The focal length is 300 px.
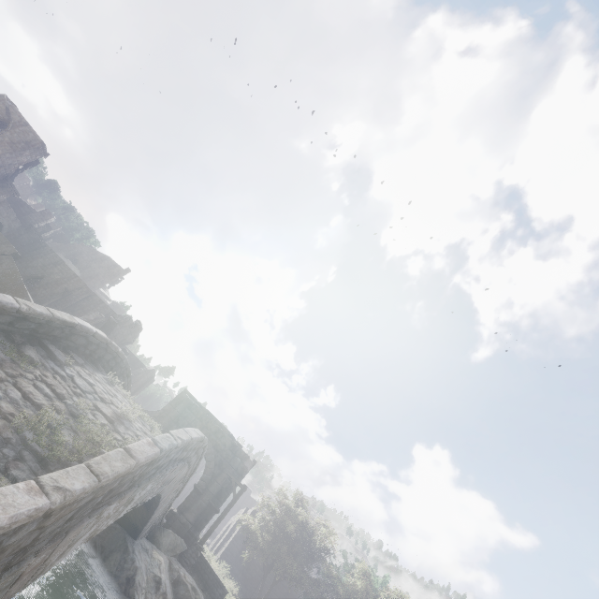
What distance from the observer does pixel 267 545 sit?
24.3m

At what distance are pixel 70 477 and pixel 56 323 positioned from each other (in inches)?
173

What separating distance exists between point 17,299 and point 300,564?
99.2 ft

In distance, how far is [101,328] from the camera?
27328 mm

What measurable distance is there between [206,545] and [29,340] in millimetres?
44435

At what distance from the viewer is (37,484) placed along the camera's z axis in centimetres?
298

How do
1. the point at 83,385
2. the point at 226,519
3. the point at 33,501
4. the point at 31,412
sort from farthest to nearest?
the point at 226,519, the point at 83,385, the point at 31,412, the point at 33,501

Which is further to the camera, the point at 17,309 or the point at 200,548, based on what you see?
the point at 200,548

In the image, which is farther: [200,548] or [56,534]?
[200,548]

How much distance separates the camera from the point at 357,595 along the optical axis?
825 inches

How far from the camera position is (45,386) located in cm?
531

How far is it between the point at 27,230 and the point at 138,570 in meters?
43.0

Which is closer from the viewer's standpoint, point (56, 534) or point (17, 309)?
point (56, 534)

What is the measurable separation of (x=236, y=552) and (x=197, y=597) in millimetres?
21854

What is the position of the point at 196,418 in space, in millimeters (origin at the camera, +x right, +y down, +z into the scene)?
(-7602, 8772, 22016)

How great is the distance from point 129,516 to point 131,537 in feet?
2.92

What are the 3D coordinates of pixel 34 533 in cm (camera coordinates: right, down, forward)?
(-276, 243, 311)

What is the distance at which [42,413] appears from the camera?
4.62 m

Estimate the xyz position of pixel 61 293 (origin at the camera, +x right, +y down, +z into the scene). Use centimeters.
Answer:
(-2801, -72, 3522)

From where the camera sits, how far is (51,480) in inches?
122

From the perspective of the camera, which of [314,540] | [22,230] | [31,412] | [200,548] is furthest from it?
[22,230]

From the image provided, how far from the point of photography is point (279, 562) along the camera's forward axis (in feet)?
79.4

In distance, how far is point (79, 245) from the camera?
6744 centimetres
